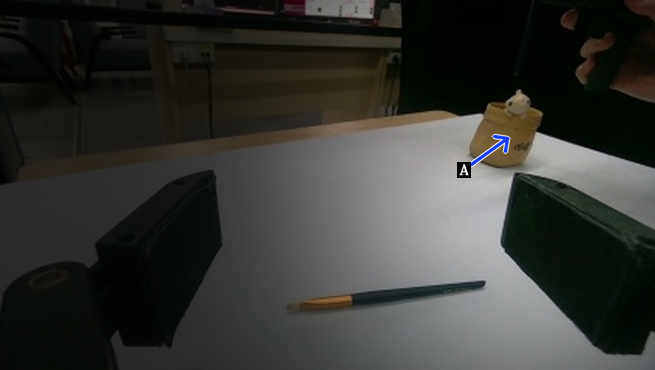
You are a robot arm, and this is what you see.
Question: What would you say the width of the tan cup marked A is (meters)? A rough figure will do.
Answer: 0.07 m.

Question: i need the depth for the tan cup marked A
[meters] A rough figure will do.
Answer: 0.46 m.

